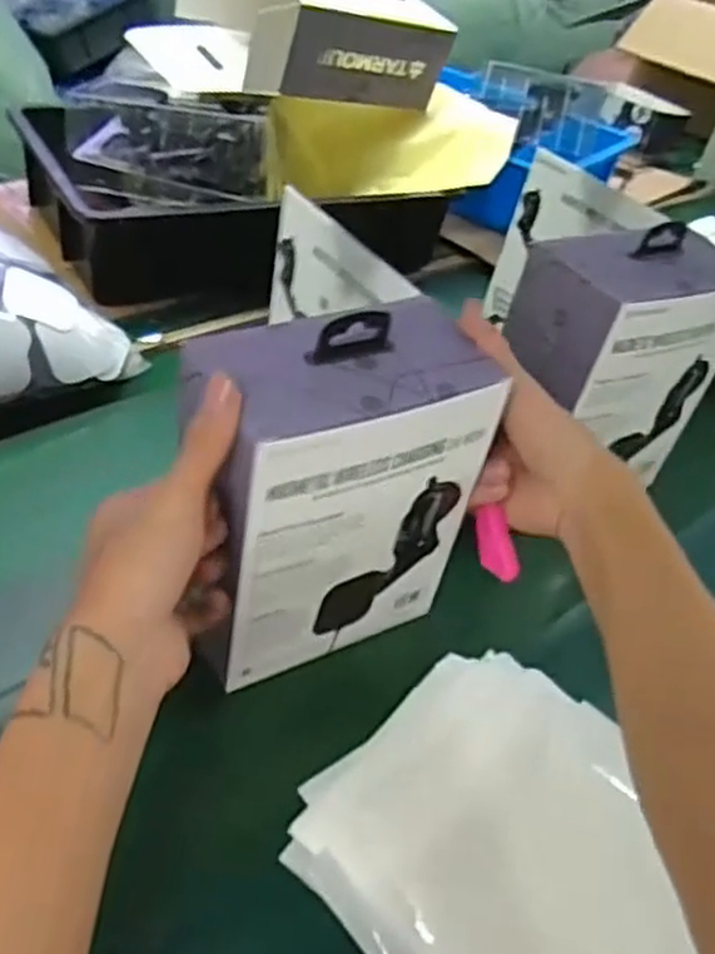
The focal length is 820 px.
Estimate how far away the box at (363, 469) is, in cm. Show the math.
Edges: (324, 315), (324, 656)
Actual span ~ 19.1 cm
Span in pixels = 656 - 315 = 341 px
Depth = focal length * actual span / span in pixels = 820 * 19.1 / 341 = 45.9 cm
